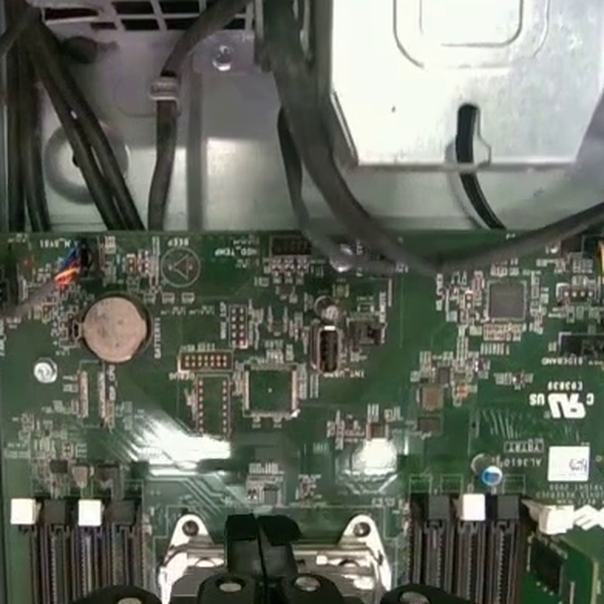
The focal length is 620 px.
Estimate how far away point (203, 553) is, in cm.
19.2
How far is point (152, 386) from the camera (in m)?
0.197
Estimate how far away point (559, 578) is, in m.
0.175
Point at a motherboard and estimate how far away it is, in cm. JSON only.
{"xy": [493, 436], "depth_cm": 19.6}
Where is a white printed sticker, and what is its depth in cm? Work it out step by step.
Position in the image: (569, 462)
Endpoints: (549, 464), (589, 464)
Apparent size = 589 - 549 = 40 px
Physical size: about 1.3 cm
Depth = focal length * physical size / apparent size = 620 * 1.3 / 40 = 20.1 cm
